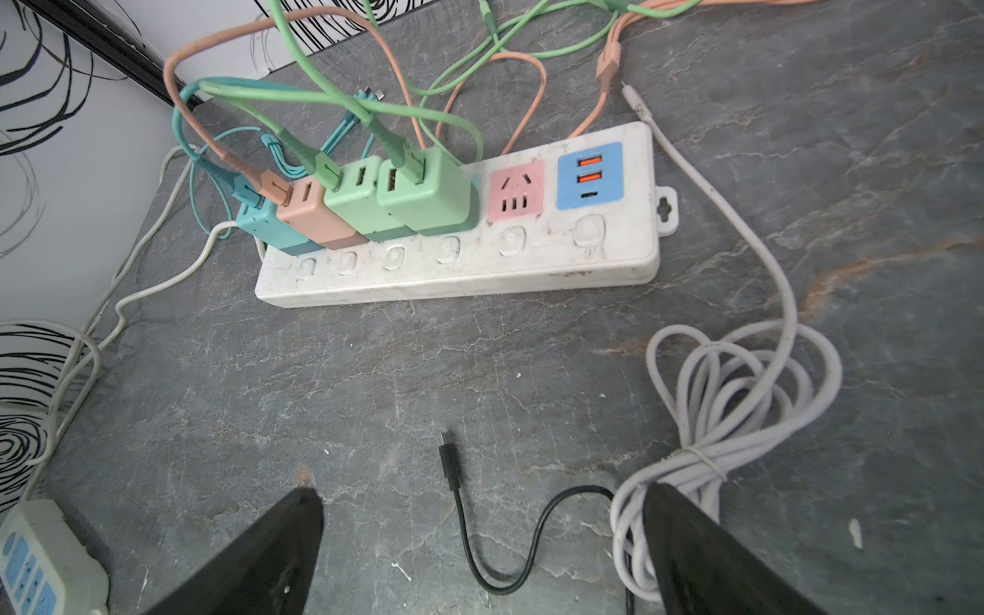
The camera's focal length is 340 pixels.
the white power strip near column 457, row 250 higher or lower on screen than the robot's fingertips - Higher.
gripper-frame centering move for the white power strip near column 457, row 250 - Left: 1.6 cm, then up: 2.3 cm.
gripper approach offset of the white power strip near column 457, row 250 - 13.7 cm.
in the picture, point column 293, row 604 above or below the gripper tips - Below.
